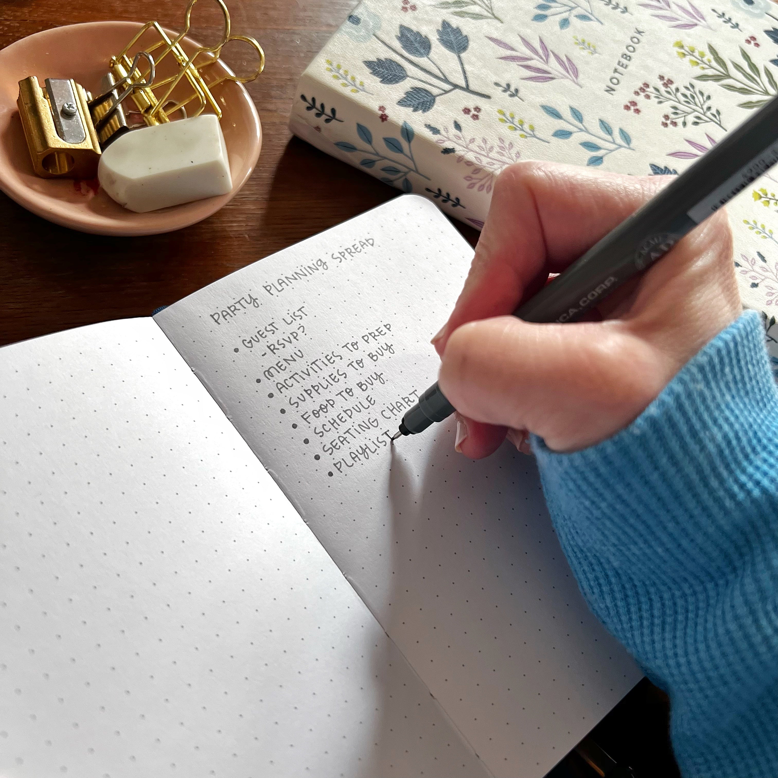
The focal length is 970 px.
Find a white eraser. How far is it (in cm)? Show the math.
Position in the image: (167, 165)
Edges: (100, 179), (226, 151)
Size in pixels = sqrt((226 - 100)^2 + (179 - 151)^2) = 129 px
True size: about 3.3 cm
Depth = focal length * true size / size in pixels = 970 * 3.3 / 129 = 24.8 cm
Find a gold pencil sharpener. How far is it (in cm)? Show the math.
Position in the image: (58, 128)
Edges: (33, 75), (78, 177)
Size in pixels = sqrt((78 - 33)^2 + (177 - 75)^2) = 111 px
True size: about 2.9 cm
Depth = focal length * true size / size in pixels = 970 * 2.9 / 111 = 25.3 cm
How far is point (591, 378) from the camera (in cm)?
19.3
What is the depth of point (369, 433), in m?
0.24
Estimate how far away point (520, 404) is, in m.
0.20
